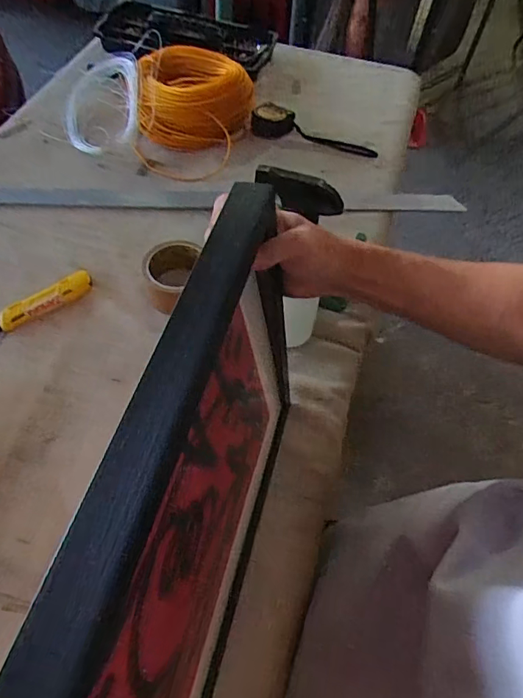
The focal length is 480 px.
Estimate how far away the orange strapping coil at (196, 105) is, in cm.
86.7
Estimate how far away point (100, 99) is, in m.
0.87
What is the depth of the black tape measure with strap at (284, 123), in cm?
88.8
